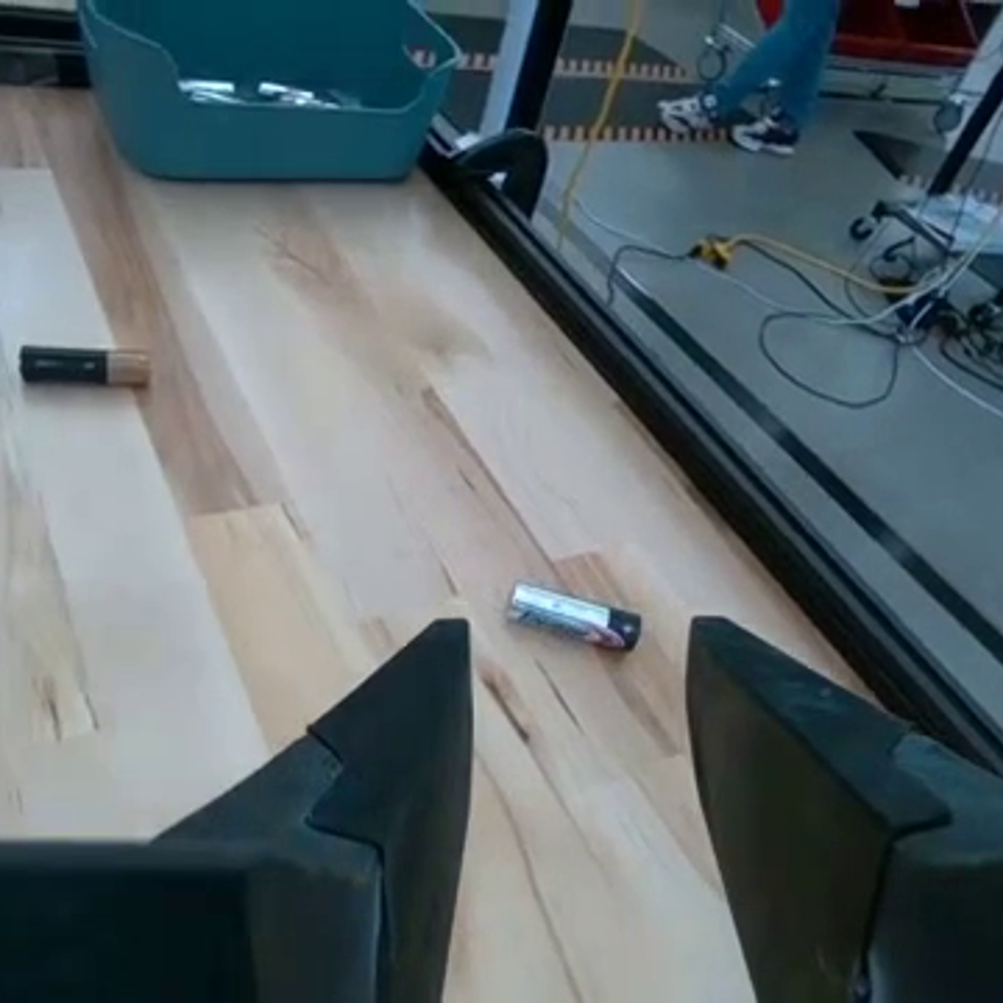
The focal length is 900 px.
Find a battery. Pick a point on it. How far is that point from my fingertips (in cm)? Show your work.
Where the fingertips would meet: at (574, 660), depth ~ 10.9 cm
Battery: at (550, 611), depth ~ 32.9 cm
Ahead = object depth - fingertip depth = 32.9 - 10.9 = 22.0 cm
Right of the fingertips ~ 1.2 cm
Down from the fingertips ~ 2.0 cm
Straight-line distance = sqrt(ahead**2 + right**2 + down**2) = sqrt(22.0**2 + 1.2**2 + 2.0**2) = 22.1 cm
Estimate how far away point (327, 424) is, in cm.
38.7
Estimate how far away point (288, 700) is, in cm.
28.7
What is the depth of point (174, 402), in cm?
37.3
